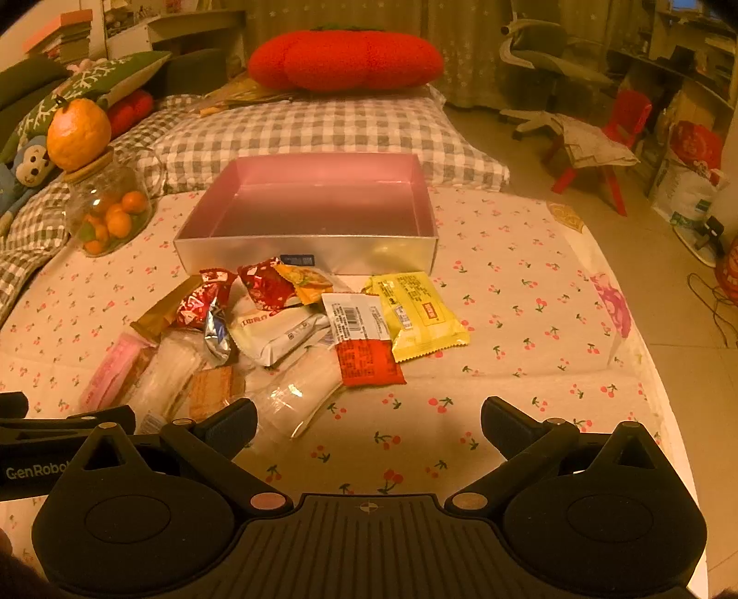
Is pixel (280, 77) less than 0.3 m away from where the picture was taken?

No.

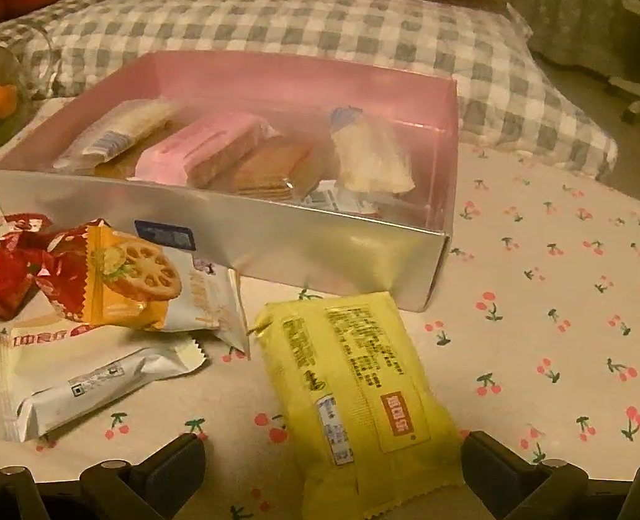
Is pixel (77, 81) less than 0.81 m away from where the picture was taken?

Yes.

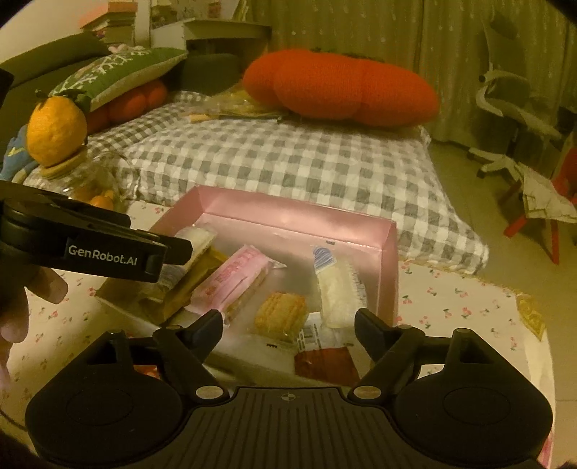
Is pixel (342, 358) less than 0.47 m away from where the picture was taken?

Yes.

